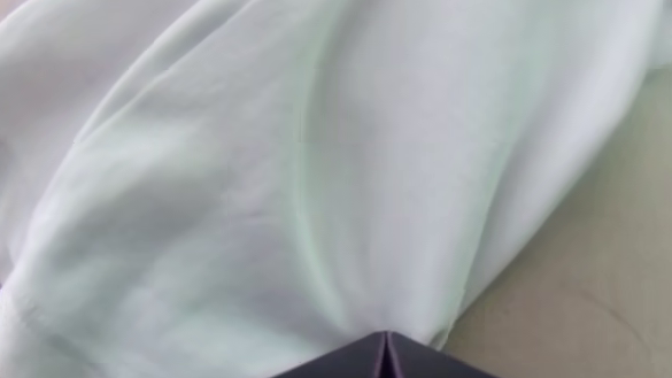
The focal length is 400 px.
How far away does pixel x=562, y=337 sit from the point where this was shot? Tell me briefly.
Measured from the camera, pixel x=562, y=337 is 0.122 meters away.
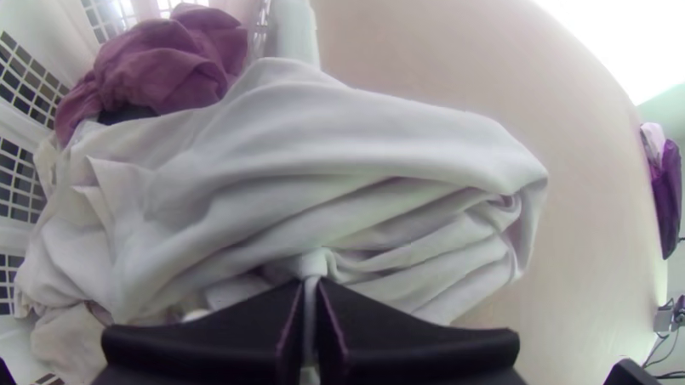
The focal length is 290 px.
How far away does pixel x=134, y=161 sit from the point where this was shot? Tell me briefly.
Measured from the camera, pixel x=134, y=161 is 0.234 meters away.
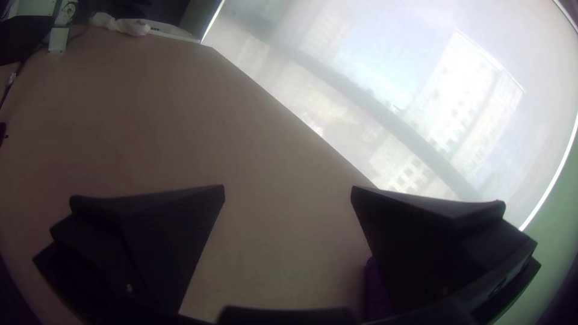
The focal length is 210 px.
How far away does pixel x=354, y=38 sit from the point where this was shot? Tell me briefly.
Measured from the camera, pixel x=354, y=38 is 0.665 meters away.
